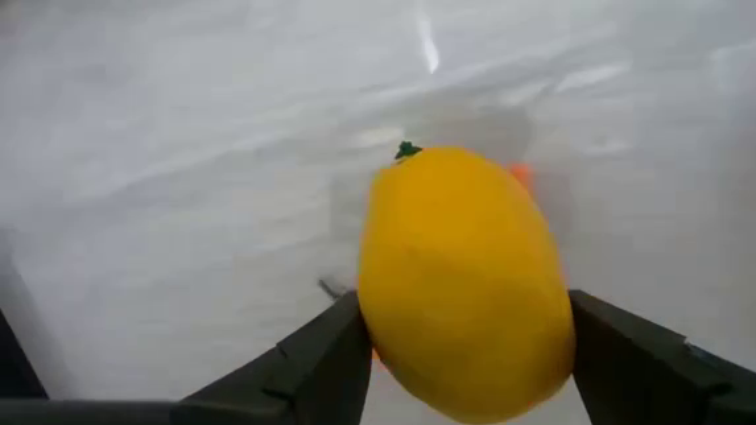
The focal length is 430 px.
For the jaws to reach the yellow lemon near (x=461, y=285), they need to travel 0.3 cm to the left, 2.0 cm up and 2.4 cm back.
